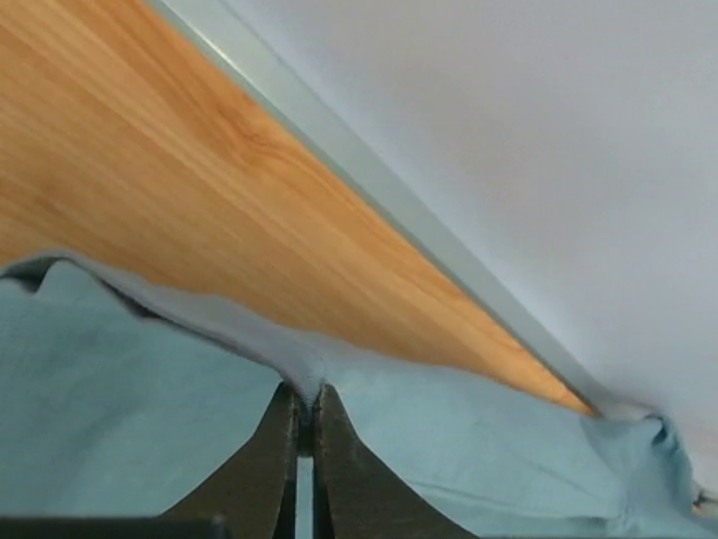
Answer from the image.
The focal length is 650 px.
Which of these is closer to the viewer: pixel (700, 156) or pixel (445, 252)? Tell me briefly.
=> pixel (700, 156)
Which of these is closer to the viewer: pixel (561, 382) or pixel (267, 508)? Tell me briefly.
=> pixel (267, 508)
Which of these is closer to the viewer: pixel (489, 247) or pixel (561, 73)? Tell me briefly.
=> pixel (561, 73)
Please compute the straight-line distance between pixel (561, 382) and pixel (561, 73). Tell me briefly.
=> Straight line: 0.342 metres.
How far into the scene is pixel (30, 310), counting from the camera? Tell me briefly.
=> I'd estimate 0.232 metres.
If you stretched a string from pixel (700, 156) straight to pixel (267, 508), how long would it be? Tell me briefly.
=> Looks like 0.270 metres.
